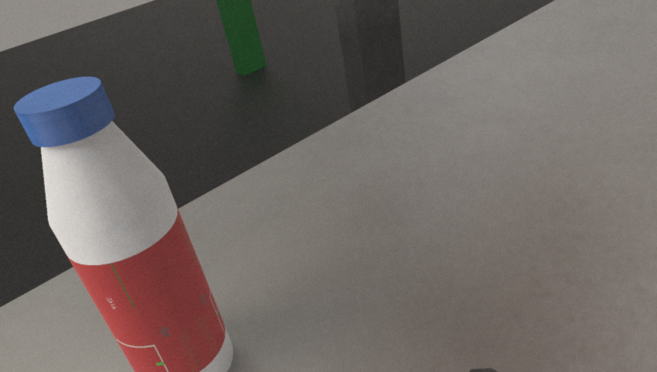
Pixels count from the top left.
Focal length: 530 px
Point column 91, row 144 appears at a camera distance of 18.9 centimeters.
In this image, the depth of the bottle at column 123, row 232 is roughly 19.7 centimeters.
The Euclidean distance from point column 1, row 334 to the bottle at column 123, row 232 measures 17.6 centimeters.
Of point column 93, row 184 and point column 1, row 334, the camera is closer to point column 93, row 184.
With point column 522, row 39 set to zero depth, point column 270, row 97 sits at 181.0 centimeters.
